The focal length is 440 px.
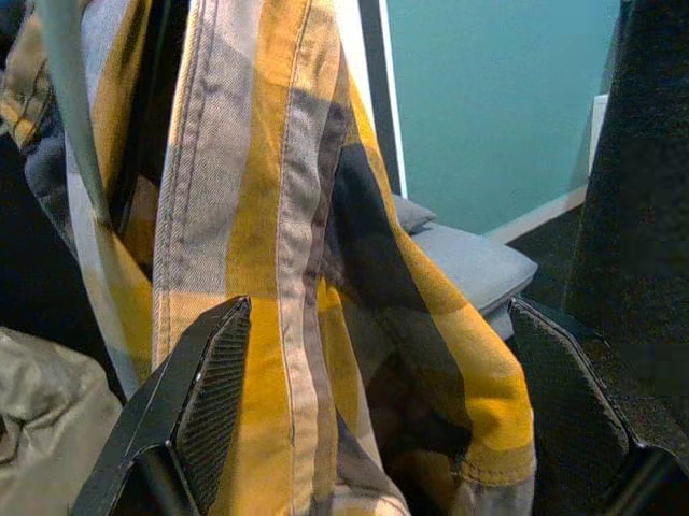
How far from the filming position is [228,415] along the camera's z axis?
0.093 meters

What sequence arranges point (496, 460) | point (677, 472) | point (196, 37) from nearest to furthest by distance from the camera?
point (677, 472) → point (196, 37) → point (496, 460)

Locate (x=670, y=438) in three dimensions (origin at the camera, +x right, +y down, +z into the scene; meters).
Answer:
(0.051, 0.029, 0.067)

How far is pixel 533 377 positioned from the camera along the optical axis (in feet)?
0.329

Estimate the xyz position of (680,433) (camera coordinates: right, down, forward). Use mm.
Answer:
(53, 29, 68)

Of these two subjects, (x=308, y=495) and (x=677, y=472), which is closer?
(x=677, y=472)

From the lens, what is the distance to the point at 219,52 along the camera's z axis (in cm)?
11.2

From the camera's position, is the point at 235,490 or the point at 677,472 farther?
the point at 235,490

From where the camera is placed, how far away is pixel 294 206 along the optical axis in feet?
0.429

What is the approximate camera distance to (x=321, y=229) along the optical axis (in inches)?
5.70

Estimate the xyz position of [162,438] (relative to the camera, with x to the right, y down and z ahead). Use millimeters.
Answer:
(-28, 30, 68)

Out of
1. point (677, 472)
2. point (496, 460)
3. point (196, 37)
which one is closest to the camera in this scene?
point (677, 472)

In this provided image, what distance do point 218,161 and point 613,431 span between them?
0.339ft

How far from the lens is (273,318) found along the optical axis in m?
0.128

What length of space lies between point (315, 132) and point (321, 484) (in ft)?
0.363

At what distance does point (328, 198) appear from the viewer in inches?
5.81

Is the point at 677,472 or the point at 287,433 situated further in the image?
the point at 287,433

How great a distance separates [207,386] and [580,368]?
0.070 m

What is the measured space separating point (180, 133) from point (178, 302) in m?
0.043

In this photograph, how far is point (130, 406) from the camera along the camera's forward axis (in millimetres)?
77

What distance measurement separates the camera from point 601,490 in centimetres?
7.3

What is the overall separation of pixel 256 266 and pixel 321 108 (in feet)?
0.177

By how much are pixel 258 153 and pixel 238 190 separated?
0.040 feet
